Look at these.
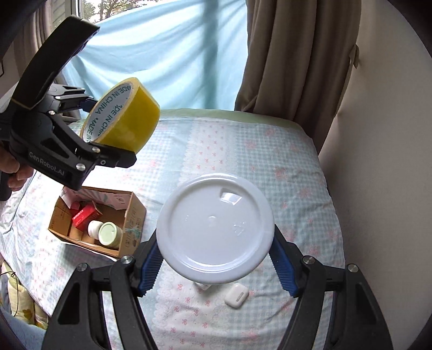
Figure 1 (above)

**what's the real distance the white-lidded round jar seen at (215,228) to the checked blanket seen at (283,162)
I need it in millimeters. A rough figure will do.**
527 mm

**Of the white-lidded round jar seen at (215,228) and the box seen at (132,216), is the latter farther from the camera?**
yes

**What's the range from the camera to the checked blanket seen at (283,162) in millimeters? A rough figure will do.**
546 mm

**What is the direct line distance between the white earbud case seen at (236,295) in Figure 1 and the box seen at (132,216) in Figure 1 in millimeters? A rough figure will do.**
310 mm

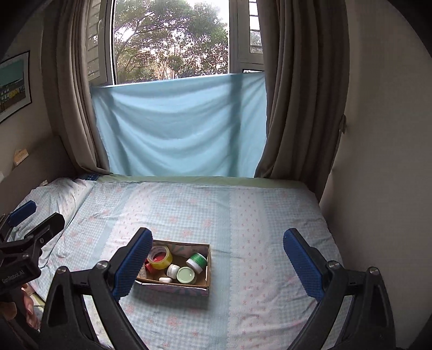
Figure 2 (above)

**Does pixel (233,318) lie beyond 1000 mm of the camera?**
no

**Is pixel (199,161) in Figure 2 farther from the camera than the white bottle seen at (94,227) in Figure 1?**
yes

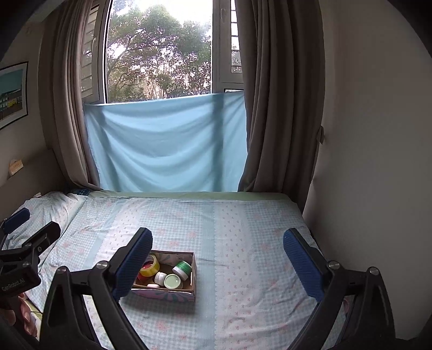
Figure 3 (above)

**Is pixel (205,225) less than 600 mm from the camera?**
no

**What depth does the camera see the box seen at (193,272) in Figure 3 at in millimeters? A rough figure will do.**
533 mm

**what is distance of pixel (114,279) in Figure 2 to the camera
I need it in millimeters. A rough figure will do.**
63 mm

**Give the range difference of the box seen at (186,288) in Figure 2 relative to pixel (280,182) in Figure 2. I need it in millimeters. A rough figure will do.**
-525 mm

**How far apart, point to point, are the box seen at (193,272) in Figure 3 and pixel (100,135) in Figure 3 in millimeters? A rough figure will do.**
1242 mm

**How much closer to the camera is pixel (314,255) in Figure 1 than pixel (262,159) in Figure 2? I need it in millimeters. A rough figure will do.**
630 mm

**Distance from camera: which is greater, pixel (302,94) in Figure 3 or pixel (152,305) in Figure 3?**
pixel (302,94) in Figure 3

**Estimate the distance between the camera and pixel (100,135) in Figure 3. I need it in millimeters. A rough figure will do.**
1069 mm

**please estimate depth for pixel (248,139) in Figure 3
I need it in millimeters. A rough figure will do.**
971 mm

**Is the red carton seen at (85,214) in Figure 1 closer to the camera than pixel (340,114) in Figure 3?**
yes

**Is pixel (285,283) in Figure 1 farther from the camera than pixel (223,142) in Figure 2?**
no

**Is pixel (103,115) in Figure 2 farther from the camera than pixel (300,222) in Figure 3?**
yes

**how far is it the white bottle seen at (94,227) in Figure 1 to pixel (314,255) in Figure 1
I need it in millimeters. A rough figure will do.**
610 mm

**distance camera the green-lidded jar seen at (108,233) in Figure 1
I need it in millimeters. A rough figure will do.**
364 mm

